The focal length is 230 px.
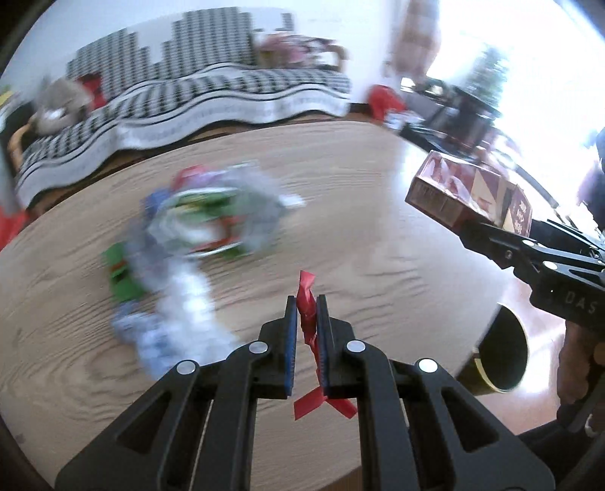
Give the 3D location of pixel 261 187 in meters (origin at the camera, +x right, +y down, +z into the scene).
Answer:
(-0.048, -0.064, 0.252)

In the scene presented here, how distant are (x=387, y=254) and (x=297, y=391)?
18.3 centimetres

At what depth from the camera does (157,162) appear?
1.180ft

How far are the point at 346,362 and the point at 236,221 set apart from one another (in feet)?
0.65

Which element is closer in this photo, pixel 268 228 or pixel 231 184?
pixel 268 228

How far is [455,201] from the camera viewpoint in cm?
12.0

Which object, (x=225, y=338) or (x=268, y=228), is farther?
(x=268, y=228)

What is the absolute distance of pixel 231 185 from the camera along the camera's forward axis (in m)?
0.26

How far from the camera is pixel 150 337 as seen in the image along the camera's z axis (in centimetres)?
14.5

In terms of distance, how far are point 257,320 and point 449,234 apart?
29.7 centimetres

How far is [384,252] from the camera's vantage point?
26.8 cm

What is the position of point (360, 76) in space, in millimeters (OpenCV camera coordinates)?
(528, -1560, 1698)

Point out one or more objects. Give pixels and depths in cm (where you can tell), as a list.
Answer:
- bin (503, 355)
- red wrapper (306, 302): 11.4 cm

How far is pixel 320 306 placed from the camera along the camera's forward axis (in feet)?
0.35

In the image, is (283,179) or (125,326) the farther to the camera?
(283,179)

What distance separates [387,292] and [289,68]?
1192 mm

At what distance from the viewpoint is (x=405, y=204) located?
33.8 centimetres

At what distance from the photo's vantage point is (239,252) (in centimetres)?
24.7
